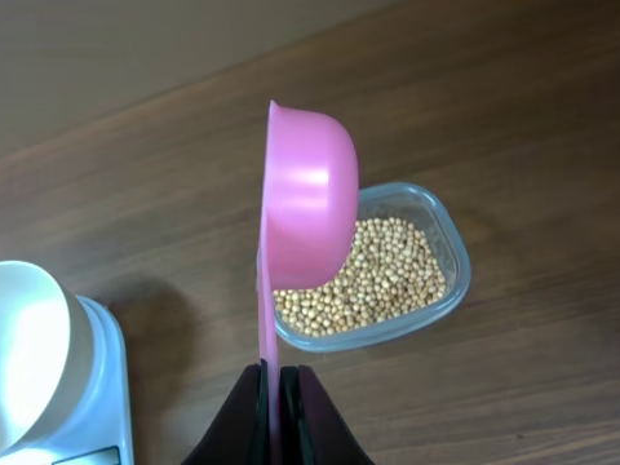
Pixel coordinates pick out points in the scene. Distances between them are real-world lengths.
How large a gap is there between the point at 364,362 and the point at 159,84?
1.438 feet

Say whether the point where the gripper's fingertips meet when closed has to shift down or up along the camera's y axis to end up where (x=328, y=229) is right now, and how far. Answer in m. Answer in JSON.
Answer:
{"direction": "up", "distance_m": 0.036}

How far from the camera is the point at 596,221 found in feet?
1.274

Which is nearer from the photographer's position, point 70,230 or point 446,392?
point 446,392

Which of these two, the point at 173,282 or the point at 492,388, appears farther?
the point at 173,282

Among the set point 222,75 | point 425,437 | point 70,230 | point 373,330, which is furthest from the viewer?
point 222,75

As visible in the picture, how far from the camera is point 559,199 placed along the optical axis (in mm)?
403

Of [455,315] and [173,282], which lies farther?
[173,282]

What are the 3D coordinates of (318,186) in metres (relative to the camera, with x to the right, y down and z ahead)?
(0.002, -0.014, 0.124)

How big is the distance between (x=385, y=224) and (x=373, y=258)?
0.037 meters

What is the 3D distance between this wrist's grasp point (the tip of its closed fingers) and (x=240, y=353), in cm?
31.2

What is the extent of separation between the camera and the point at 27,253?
1.599 feet

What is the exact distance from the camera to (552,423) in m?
0.330

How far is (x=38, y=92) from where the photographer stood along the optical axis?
1.650 feet

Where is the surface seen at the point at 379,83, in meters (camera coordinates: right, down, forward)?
(0.081, -0.176, 0.500)

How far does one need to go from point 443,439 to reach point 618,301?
0.598 feet

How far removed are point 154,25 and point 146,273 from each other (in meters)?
0.290

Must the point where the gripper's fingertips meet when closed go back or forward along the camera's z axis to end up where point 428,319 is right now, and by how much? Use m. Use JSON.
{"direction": "forward", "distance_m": 0.219}

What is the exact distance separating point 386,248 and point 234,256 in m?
0.161

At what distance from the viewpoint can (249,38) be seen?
0.531 metres

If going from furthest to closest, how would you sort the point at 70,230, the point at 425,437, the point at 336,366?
the point at 70,230, the point at 336,366, the point at 425,437

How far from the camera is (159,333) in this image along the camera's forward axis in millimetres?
414

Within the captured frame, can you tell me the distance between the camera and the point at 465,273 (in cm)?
31.7

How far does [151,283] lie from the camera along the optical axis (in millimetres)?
440

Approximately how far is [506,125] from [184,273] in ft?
1.216

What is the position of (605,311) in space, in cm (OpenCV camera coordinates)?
(24.0, 6.5, 35.7)

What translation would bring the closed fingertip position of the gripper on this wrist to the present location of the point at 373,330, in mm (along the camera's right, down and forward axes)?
(53, 37, 216)
